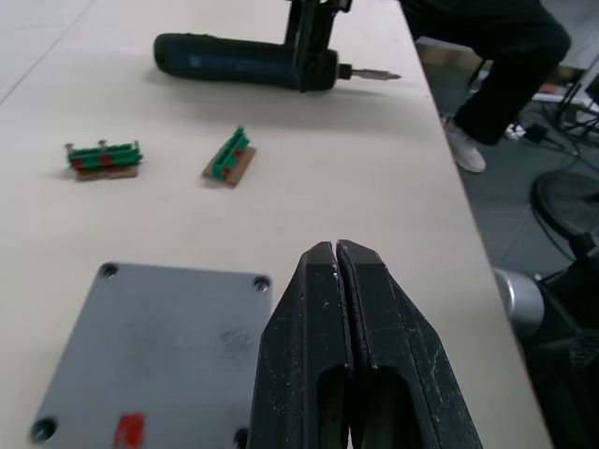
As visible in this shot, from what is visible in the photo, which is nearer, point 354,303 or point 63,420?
point 354,303

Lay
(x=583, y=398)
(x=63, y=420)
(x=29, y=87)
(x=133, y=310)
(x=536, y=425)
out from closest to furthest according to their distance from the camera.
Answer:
(x=63, y=420), (x=133, y=310), (x=536, y=425), (x=583, y=398), (x=29, y=87)

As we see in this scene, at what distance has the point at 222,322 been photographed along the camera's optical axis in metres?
0.144

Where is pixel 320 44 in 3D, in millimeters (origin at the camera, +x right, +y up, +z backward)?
(17, 145, -297)

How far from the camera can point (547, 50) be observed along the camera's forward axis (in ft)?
3.376

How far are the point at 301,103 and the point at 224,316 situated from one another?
23.6 cm

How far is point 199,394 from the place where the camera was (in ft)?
0.415

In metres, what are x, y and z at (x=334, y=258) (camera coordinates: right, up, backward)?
(0.008, -0.008, -0.080)

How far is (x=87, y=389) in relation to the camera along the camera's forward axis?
0.406 ft

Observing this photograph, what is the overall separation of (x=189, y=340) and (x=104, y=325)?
0.033 metres

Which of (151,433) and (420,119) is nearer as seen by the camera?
(151,433)

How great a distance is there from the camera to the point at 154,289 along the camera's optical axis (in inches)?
5.90

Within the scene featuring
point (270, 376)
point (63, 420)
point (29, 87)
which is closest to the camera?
point (270, 376)

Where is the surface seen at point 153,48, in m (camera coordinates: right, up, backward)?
(-0.130, 0.155, -0.323)

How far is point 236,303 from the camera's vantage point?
150 millimetres

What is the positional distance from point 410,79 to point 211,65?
0.660 ft

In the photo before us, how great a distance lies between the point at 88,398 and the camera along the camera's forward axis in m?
0.122

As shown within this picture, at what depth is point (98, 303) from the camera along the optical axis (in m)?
0.144

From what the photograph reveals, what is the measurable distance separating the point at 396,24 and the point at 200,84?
0.924 feet

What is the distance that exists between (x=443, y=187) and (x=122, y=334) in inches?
9.54

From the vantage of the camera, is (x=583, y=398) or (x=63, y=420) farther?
(x=583, y=398)

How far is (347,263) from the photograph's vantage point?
7.9 centimetres

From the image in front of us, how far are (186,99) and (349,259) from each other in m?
0.287
